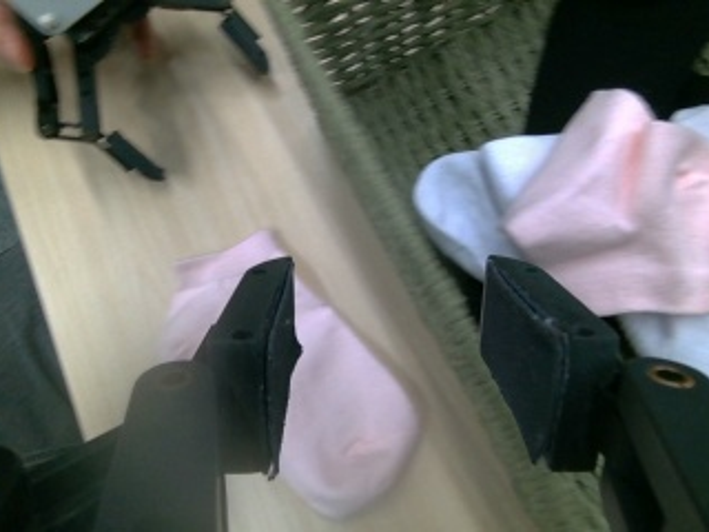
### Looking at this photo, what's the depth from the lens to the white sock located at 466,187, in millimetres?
Approximately 241 mm.

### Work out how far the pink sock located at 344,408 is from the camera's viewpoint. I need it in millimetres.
259 mm from the camera.

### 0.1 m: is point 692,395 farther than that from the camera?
Nope.

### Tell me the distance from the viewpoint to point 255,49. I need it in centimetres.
Somewhere near 29.3 cm.

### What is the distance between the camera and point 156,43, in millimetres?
I'd estimate 332 mm.

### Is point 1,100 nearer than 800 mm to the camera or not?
Yep.

